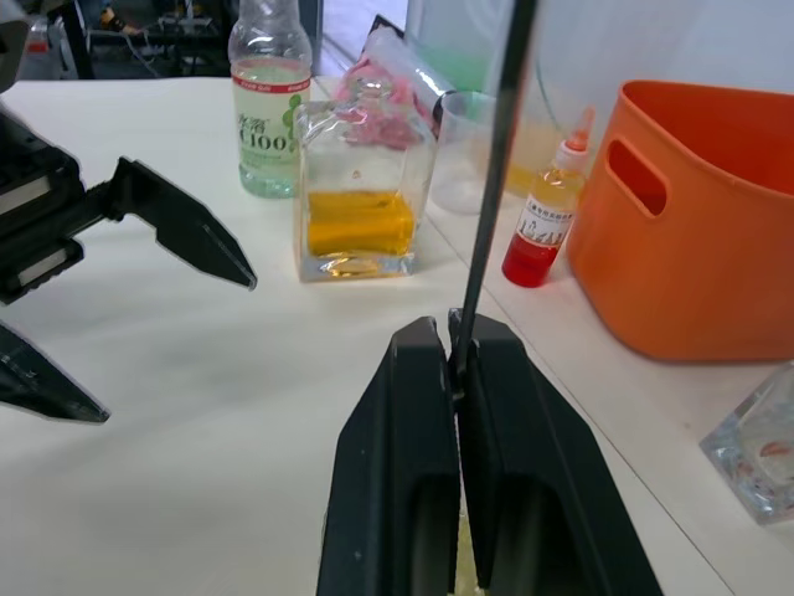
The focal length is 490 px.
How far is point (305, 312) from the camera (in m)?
0.347
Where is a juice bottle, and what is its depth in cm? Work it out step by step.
Location: (547, 216)
Edge pixels: (530, 187), (576, 203)
Apparent size = √((576 - 530)² + (203 - 187)²) = 49 px
True size ≈ 3.6 cm
Depth = focal length · true size / apparent size = 490 · 3.6 / 49 = 36.0 cm
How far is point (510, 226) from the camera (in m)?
0.480
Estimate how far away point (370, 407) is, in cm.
7.0
